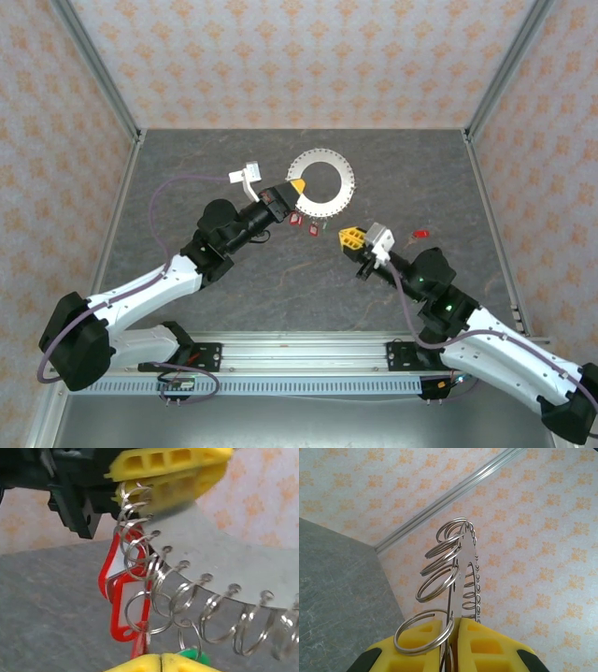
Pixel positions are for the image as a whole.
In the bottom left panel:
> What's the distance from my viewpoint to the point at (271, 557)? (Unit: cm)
13.1
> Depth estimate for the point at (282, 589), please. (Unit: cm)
12.2
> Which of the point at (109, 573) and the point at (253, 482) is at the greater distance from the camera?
point at (253, 482)
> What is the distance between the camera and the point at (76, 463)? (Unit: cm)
16.4
